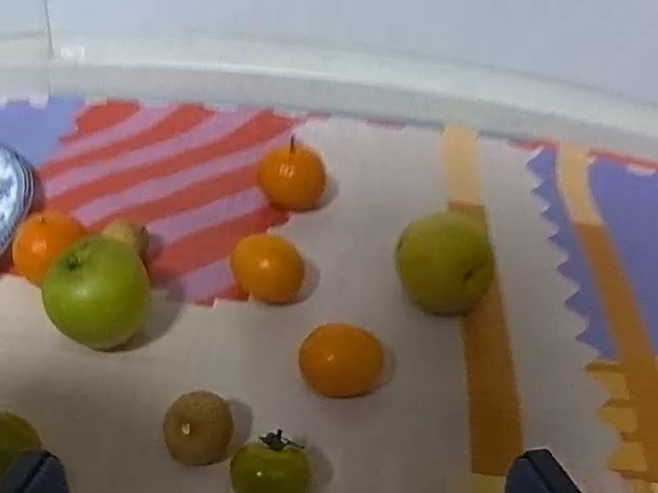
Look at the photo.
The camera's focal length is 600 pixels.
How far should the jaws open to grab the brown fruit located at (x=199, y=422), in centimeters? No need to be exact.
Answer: ~3 cm.
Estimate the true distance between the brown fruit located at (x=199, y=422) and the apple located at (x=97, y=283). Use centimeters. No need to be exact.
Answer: ~8 cm.
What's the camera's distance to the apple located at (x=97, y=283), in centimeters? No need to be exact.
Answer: ~24 cm.
